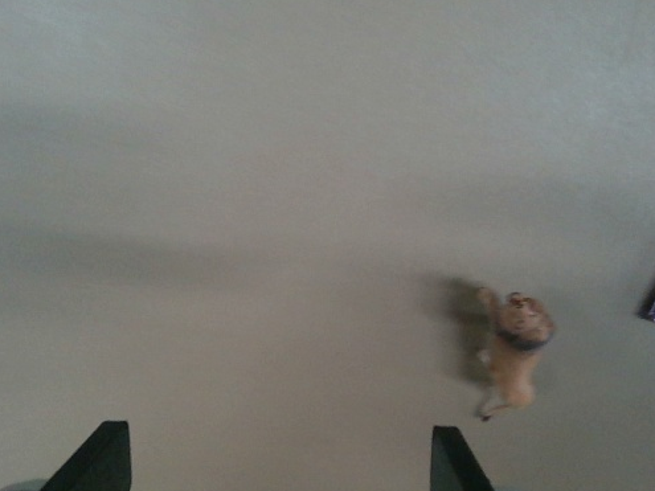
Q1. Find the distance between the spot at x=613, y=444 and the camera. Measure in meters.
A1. 0.420 meters

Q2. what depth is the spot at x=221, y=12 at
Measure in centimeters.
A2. 33.6 centimeters

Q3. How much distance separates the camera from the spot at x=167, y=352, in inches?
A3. 15.8 inches

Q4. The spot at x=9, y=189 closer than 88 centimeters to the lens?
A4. Yes

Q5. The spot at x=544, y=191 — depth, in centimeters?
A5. 36.5 centimeters

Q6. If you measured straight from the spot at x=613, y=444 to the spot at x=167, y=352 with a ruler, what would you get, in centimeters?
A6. 37.1 centimeters

